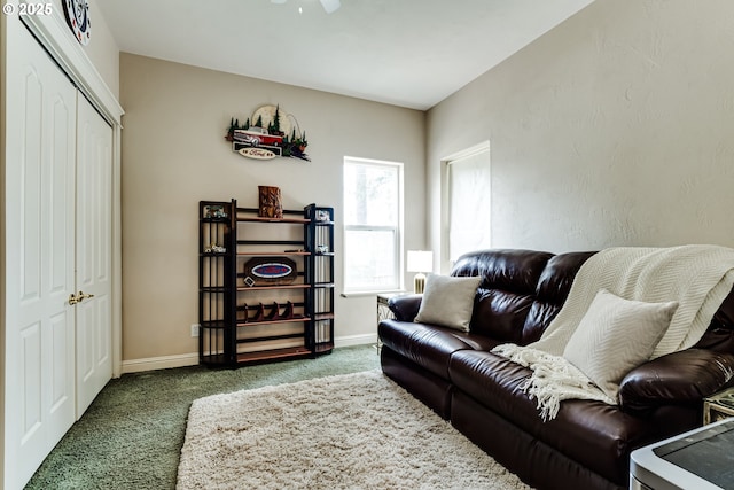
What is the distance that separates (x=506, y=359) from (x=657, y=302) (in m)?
0.76

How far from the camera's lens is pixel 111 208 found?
9.73 feet

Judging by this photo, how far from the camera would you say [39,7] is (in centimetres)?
166

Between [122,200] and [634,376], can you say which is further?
[122,200]

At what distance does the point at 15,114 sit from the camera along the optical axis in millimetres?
1558

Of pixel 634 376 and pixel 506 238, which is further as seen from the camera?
pixel 506 238

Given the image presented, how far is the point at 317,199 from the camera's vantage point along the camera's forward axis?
3881 millimetres

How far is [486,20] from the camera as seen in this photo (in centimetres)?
268

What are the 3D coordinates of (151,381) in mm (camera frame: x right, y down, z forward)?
(-1751, 1111, 2953)

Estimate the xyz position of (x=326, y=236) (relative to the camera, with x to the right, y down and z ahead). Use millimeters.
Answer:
(-437, -86, 3893)

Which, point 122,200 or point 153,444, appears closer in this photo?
point 153,444

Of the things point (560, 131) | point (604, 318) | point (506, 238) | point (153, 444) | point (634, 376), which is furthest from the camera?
point (506, 238)

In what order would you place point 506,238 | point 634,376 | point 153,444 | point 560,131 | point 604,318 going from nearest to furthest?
point 634,376 < point 604,318 < point 153,444 < point 560,131 < point 506,238

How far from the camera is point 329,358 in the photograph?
3545 millimetres

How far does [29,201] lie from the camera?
1708mm

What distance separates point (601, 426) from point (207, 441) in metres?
1.90

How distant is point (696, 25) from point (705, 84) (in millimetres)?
332

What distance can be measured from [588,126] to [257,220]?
9.18 ft

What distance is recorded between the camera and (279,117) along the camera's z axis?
12.2 feet

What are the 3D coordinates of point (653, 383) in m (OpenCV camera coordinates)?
(1.00, 0.48, 1.26)

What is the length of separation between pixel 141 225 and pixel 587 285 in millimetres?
3489

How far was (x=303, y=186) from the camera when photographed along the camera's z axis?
3.82 meters

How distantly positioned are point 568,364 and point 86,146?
126 inches
